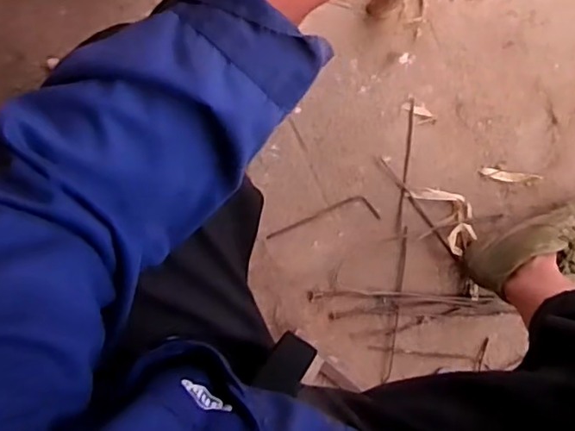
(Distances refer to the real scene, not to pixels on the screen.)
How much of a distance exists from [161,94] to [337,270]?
1.910 ft

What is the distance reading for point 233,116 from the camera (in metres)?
0.323

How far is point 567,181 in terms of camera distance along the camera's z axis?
84.6 cm

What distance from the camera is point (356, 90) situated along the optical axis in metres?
0.849

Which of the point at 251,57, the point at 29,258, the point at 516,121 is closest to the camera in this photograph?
the point at 29,258

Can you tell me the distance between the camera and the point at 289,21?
0.310 metres

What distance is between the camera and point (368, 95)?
0.849 metres

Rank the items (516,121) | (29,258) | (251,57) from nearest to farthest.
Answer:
(29,258) → (251,57) → (516,121)

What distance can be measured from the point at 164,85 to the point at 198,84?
0.020 metres

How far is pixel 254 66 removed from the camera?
1.038ft

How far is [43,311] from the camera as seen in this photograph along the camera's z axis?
0.271m

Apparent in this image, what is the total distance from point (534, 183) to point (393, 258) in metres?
0.236

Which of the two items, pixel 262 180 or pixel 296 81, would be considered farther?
pixel 262 180

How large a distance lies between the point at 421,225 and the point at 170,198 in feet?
1.799

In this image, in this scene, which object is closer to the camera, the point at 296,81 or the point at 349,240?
the point at 296,81

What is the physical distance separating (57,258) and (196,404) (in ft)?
0.338

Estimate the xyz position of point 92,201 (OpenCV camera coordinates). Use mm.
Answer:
(-107, -8, 328)

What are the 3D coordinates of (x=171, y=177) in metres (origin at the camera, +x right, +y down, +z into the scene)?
(-0.070, -0.023, 0.361)

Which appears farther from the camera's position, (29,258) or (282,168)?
(282,168)

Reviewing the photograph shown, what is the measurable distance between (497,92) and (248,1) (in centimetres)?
62.9

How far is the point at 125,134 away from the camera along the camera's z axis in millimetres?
328

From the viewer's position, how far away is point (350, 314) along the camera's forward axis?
87.5cm

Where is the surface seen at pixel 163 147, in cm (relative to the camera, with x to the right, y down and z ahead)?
(-7.0, -3.8, 33.6)
